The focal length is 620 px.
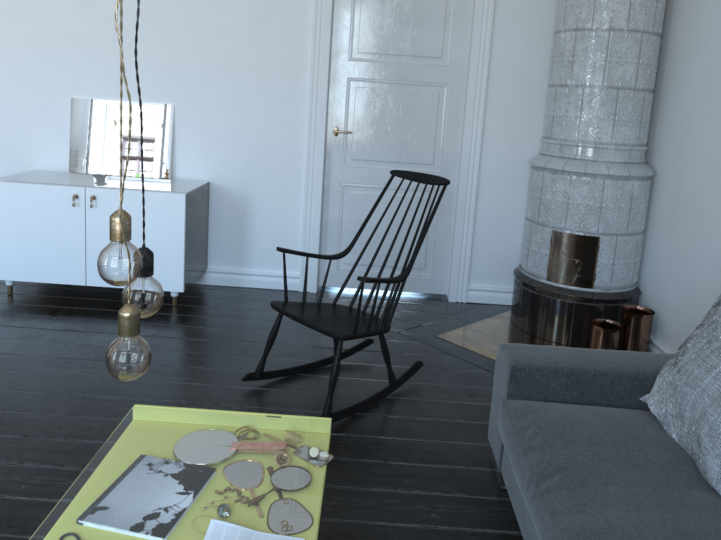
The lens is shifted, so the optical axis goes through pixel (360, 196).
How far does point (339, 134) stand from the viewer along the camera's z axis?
4.23 m

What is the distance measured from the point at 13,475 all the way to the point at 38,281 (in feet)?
6.18

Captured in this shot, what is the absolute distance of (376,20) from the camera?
4107 millimetres

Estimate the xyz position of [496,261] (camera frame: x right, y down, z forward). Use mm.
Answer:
(938, 450, 4290)

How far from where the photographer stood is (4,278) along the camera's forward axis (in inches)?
149

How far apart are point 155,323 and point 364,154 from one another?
1715mm

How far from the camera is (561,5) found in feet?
11.9

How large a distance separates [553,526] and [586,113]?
2493 millimetres

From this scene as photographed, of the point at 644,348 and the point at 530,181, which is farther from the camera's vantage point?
the point at 530,181

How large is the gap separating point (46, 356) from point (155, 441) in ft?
20.7

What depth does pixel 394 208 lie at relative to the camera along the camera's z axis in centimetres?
430

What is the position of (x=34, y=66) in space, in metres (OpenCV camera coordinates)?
(-2.18, -0.87, 4.15)

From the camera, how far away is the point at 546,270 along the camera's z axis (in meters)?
3.70

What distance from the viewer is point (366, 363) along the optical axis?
322 centimetres

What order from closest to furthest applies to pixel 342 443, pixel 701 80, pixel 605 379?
pixel 605 379 → pixel 342 443 → pixel 701 80

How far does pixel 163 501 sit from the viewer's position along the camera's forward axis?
8793 millimetres

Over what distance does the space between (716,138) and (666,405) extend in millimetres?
1667

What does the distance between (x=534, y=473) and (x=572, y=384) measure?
0.48 meters

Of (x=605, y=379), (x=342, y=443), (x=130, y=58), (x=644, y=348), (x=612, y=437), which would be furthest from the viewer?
(x=130, y=58)

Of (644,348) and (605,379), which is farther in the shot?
(644,348)

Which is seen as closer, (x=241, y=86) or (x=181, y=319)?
(x=181, y=319)

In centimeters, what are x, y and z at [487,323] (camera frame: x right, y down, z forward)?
(80, 81, 392)

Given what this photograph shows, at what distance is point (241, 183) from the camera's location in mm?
4242
